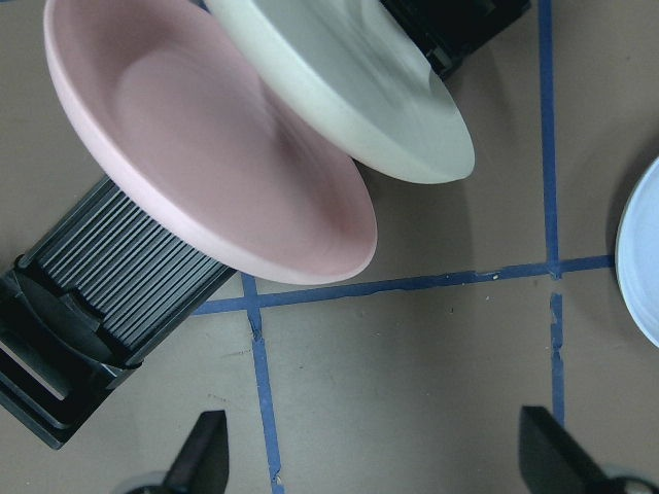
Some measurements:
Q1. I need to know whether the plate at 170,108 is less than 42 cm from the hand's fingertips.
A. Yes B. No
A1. A

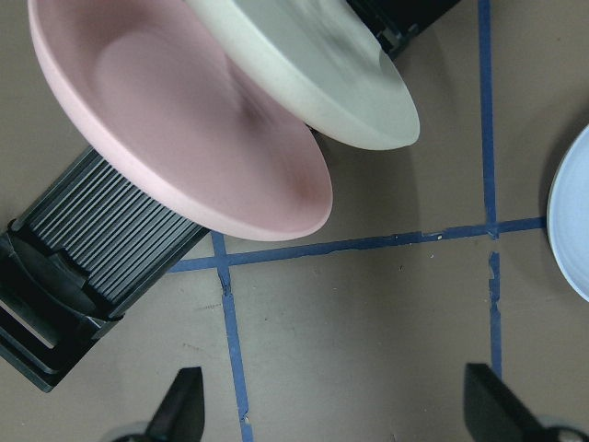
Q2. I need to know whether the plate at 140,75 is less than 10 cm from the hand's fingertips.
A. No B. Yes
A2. A

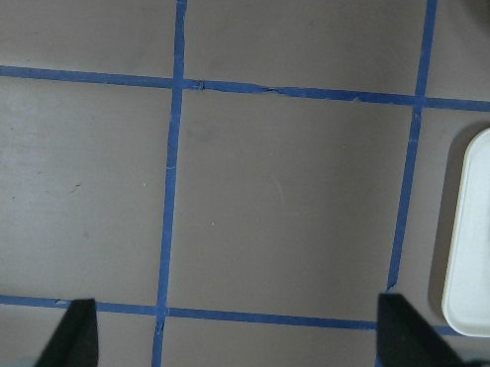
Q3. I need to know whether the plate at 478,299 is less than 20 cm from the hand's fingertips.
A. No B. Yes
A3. A

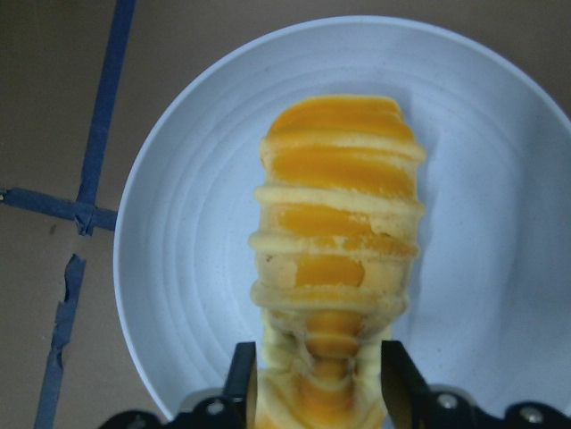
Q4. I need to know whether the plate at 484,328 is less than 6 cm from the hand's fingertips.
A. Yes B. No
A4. B

